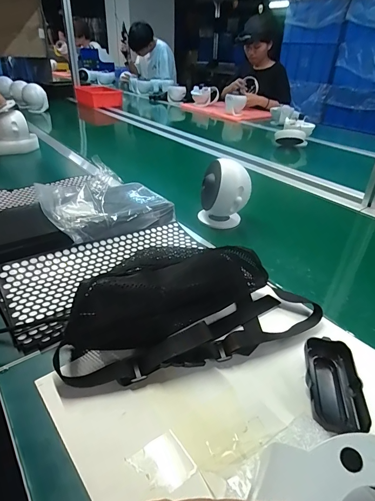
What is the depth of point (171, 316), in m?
0.369
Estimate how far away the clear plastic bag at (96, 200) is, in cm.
63.9
